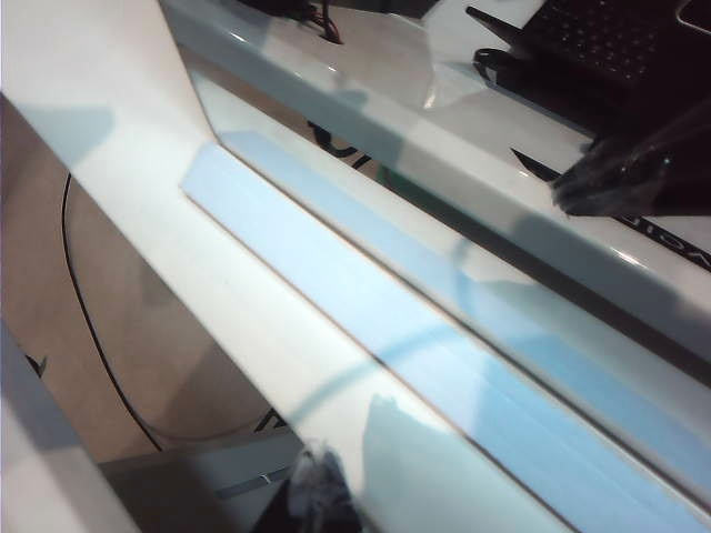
Question: Is the point at (423, 248) out past 6 cm from the camera?
Options: Yes | No
Answer: Yes

Question: Let me know the depth of the point at (548, 359).
Options: 18 cm | 11 cm
Answer: 11 cm

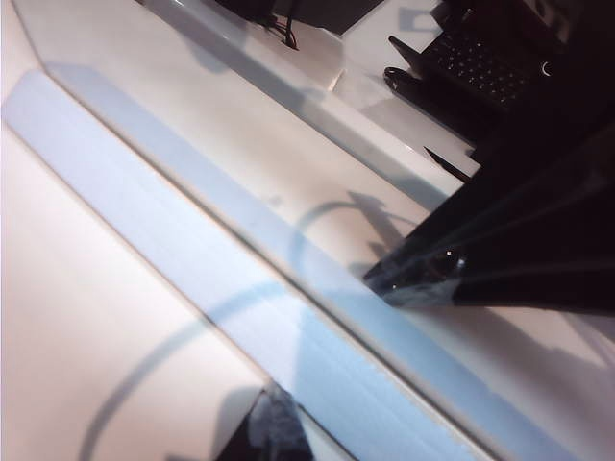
Question: Is the point at (449, 444) out past 4 cm from the camera?
Options: No | Yes
Answer: Yes

Question: Let me know the depth of the point at (20, 233).
Options: 4 cm | 7 cm | 12 cm | 2 cm
Answer: 12 cm

